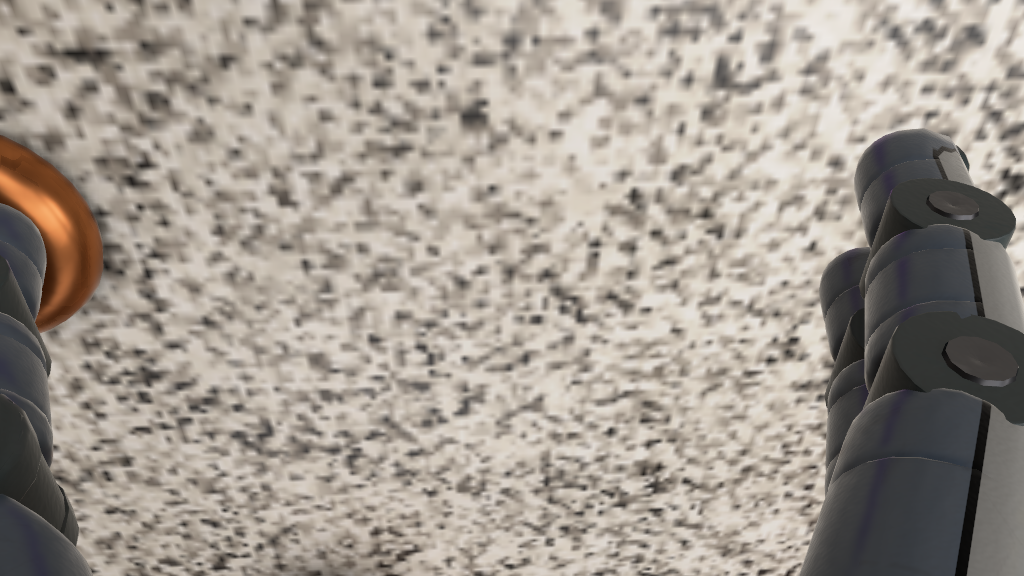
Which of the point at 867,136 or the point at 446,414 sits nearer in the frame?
the point at 867,136

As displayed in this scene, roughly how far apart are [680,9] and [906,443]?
233mm

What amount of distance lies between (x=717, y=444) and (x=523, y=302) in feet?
0.446

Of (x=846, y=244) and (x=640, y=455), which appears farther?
(x=640, y=455)

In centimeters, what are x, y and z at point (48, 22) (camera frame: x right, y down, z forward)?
(-14.8, -8.5, 26.2)

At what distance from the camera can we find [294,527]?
42.7 cm

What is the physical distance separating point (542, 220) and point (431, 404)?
0.110 meters

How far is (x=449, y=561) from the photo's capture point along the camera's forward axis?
454mm

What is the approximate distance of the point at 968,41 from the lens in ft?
0.935

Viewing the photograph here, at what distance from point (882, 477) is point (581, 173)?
9.89 inches

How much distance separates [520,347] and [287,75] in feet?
0.494

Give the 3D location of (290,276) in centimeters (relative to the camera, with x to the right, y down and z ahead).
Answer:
(-8.9, -0.5, 32.9)

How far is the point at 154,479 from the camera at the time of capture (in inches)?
15.67

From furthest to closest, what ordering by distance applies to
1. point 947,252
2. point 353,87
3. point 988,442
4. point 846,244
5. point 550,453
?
1. point 550,453
2. point 846,244
3. point 353,87
4. point 947,252
5. point 988,442

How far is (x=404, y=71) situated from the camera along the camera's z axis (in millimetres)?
279

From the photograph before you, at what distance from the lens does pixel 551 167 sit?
306 mm

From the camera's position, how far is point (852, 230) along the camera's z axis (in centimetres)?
33.2

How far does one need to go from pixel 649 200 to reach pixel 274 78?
14.4cm

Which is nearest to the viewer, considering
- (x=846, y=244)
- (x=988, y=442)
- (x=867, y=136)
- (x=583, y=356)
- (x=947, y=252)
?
(x=988, y=442)

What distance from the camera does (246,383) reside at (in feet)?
1.191

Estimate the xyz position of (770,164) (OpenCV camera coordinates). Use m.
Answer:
(0.098, -0.047, 0.311)

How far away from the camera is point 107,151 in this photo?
0.291 meters

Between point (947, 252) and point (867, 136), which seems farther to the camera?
point (867, 136)
